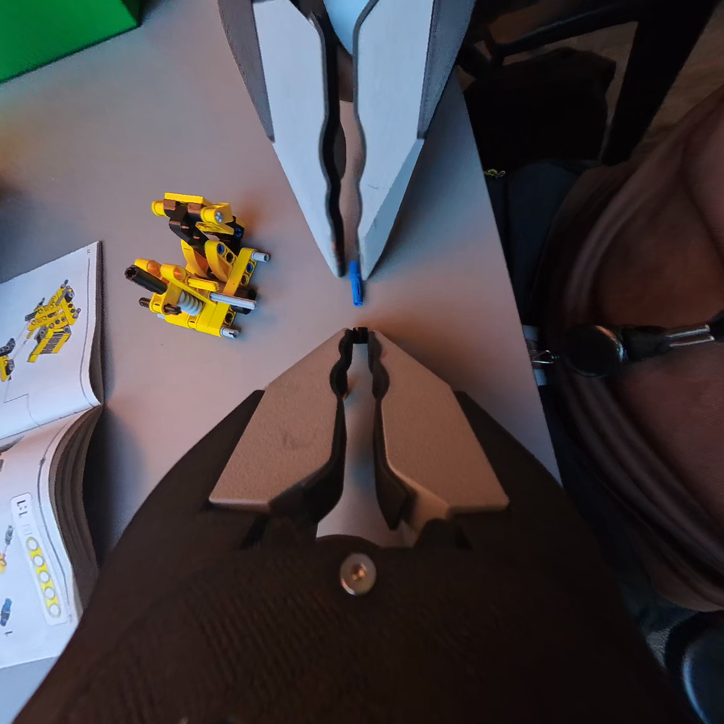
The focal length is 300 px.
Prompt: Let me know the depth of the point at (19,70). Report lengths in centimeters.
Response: Roughly 29 centimeters from the viewpoint.

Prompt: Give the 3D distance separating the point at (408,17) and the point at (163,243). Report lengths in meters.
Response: Around 0.18 meters.

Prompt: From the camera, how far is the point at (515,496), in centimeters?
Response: It's 7 centimeters away.

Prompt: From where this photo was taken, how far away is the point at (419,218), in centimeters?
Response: Its depth is about 17 centimeters.

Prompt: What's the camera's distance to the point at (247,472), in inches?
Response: Roughly 3 inches.

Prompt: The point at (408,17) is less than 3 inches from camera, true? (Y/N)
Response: N

